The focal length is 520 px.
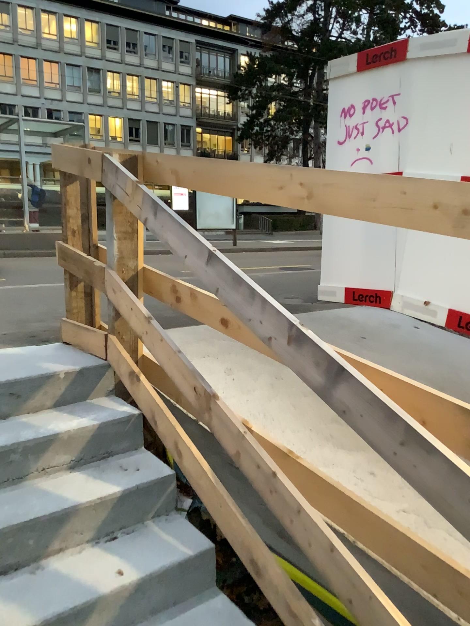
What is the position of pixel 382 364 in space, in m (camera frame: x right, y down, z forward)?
(0.89, 0.35, 3.12)

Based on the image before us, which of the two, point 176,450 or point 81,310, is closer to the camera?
point 176,450

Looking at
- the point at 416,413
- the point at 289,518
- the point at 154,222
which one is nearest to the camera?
the point at 416,413

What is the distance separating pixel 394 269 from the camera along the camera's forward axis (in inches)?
169

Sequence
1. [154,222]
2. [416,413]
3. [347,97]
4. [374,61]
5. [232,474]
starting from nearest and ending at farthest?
[416,413], [154,222], [232,474], [374,61], [347,97]

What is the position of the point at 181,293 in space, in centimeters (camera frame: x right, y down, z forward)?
(-22, -5, 215)

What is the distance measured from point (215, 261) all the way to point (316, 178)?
41 cm

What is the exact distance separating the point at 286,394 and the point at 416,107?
2.61 meters

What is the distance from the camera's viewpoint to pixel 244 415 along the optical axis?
2289 millimetres

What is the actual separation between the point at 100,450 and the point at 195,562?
611 millimetres

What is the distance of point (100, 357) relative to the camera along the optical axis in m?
2.53

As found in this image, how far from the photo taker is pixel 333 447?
2.15 m

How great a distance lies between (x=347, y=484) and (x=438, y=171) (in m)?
2.79

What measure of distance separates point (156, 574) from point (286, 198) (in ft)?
4.35

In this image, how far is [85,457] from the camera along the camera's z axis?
2.12m

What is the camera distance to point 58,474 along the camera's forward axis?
79.6 inches

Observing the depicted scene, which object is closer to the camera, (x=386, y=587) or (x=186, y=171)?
(x=386, y=587)

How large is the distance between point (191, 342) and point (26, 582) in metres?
1.65

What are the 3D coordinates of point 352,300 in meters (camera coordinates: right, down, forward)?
(1.04, -0.05, 4.57)

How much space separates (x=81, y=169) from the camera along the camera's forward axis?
2525mm

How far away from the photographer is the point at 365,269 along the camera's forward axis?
14.9 ft

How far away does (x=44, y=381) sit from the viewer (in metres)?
2.28

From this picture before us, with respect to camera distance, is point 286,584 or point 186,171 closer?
point 286,584
